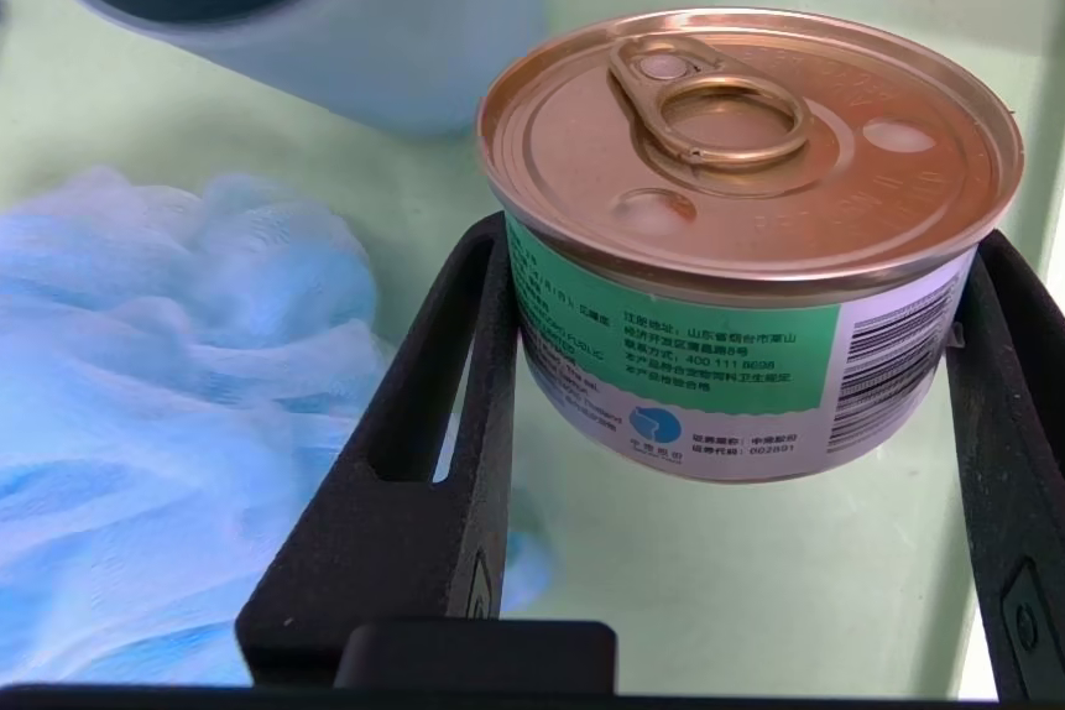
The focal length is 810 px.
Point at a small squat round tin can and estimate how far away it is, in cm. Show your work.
Position in the image: (752, 161)
Edge pixels: (514, 273), (1006, 207)
Size in pixels = sqrt((1006 - 514)^2 + (273 - 207)^2) = 496 px
Actual size ≈ 6.1 cm
Distance from the camera = focal length * actual size / size in pixels = 810 * 6.1 / 496 = 10.0 cm
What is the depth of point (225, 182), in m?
0.191
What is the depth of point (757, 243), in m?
0.092
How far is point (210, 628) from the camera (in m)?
0.137
